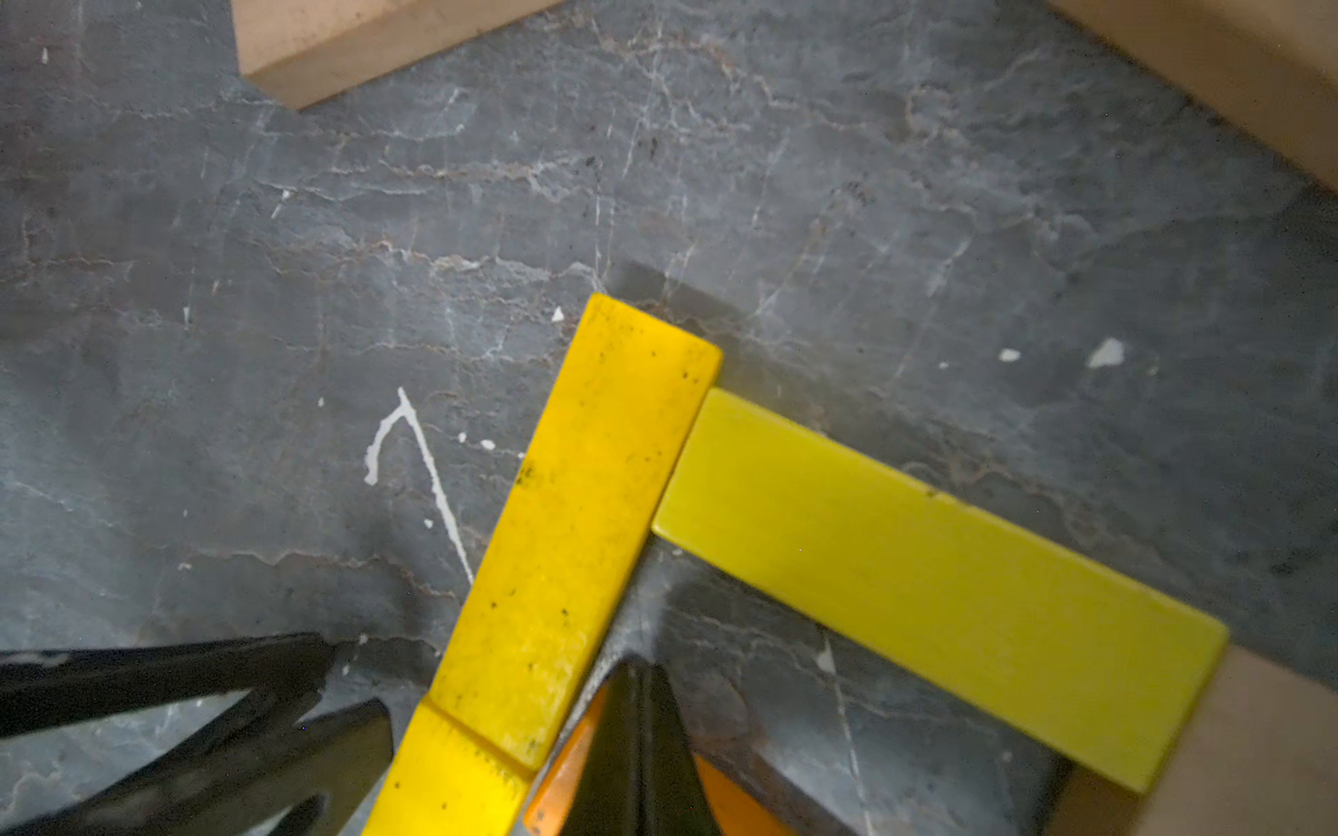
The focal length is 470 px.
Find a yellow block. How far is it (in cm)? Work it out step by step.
Location: (1014, 622)
Opposite edges: (898, 663), (972, 508)
Size in pixels = √((972 - 898)² + (663 - 508)²) = 172 px
Real size ≈ 2.8 cm
Depth = focal length × real size / size in pixels = 470 × 2.8 / 172 = 7.7 cm
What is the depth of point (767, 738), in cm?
10.0
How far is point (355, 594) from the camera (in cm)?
12.2
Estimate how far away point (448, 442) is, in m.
0.116
